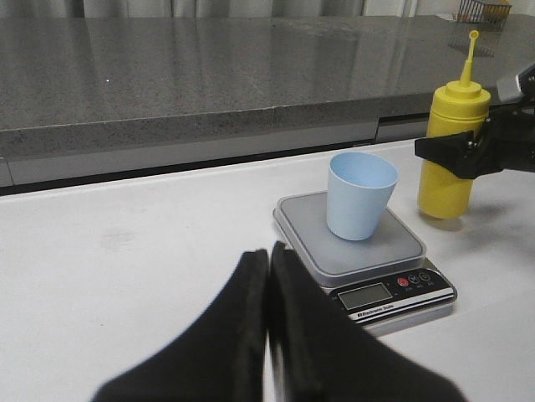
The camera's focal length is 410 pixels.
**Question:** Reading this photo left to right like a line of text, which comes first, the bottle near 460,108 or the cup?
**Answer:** the cup

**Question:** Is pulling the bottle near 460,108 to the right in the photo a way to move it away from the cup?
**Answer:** yes

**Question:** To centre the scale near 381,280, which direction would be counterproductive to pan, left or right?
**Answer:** left

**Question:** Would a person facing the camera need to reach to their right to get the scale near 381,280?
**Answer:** no

